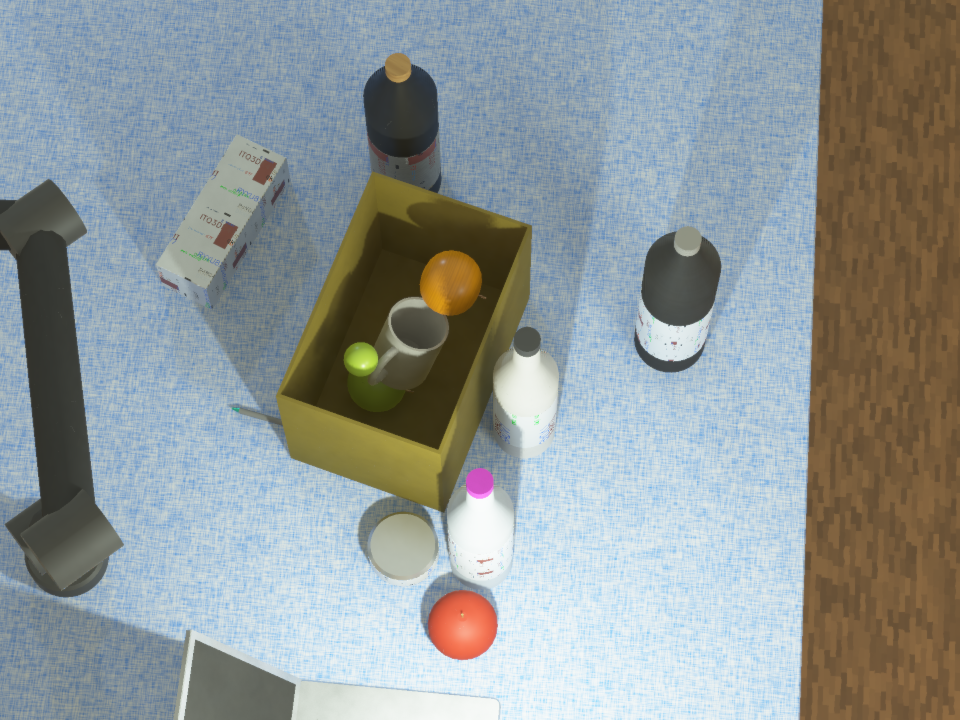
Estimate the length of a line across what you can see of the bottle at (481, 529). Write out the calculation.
Actual size ~ 7.4 cm
Opposite edges: (447, 529), (513, 529)
Size in pixels = 513 - 447 = 66 px
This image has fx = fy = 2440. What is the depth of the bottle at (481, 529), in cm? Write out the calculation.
Distance = focal length * actual size / size in pixels = 2440 * 7.4 / 66 = 273.6 cm
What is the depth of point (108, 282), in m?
3.061
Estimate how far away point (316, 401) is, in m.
2.991
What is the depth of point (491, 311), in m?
3.041
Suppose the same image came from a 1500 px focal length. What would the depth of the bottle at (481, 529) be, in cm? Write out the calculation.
Distance = focal length * actual size / size in pixels = 1500 * 7.4 / 66 = 168.2 cm
